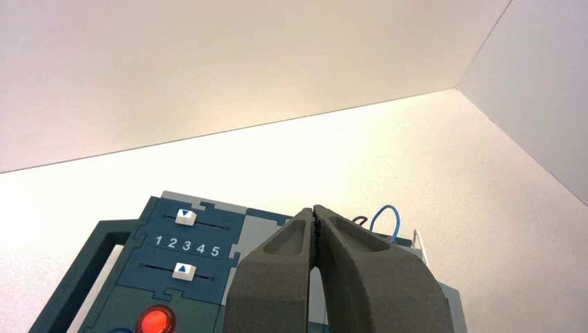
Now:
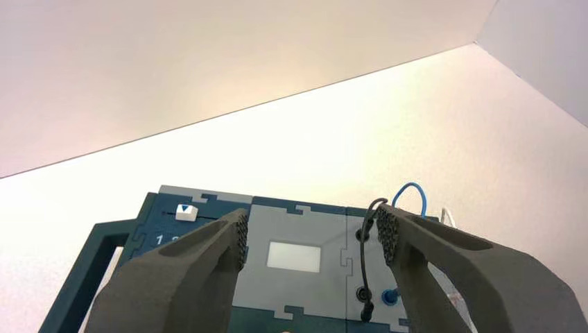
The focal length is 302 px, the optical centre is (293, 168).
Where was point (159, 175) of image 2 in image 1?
[158, 182]
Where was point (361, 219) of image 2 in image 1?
hidden
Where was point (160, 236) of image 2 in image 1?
[159, 237]
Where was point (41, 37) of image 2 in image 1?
[70, 49]
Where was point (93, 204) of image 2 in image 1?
[91, 204]
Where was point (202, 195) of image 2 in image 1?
[201, 203]
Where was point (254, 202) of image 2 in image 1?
[248, 213]
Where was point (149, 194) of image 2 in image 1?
[151, 198]
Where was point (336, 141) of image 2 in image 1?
[325, 164]
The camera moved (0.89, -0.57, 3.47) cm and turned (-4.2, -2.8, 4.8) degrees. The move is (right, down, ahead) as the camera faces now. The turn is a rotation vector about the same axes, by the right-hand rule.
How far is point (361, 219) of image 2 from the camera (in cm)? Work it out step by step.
Same point in image 1: hidden, so can't triangulate
Depth ≈ 30.5 cm
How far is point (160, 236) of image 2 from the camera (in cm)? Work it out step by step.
Same point in image 1: (159, 237)
Lens distortion: small
With the camera's turn undone = (159, 237) rotated by (4.2, 2.8, -4.8) degrees = (183, 223)
Parallax in x = 183 - 160 = 23 px
Pixels from centre = 183 - 293 = -110 px
Depth = (focal length × move right - pixels from centre × move ahead) / parallax = (302 × 0.89 - (-110) × 3.47) / 23 = (268.78 - (-381.7)) / 23 = 650.48 / 23 = 28.3 cm
